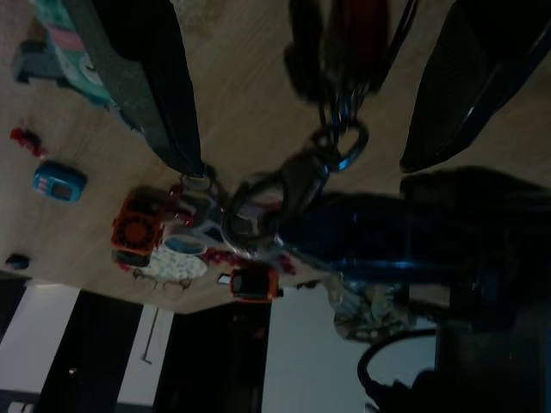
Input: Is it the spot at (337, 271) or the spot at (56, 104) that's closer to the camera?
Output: the spot at (337, 271)
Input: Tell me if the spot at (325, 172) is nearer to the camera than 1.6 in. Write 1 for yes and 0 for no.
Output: 0
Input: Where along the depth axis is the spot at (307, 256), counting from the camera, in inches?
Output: roughly 3.7 in
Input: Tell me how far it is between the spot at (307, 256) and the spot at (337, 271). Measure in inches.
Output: roughly 0.4 in
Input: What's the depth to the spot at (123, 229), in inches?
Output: roughly 18.8 in
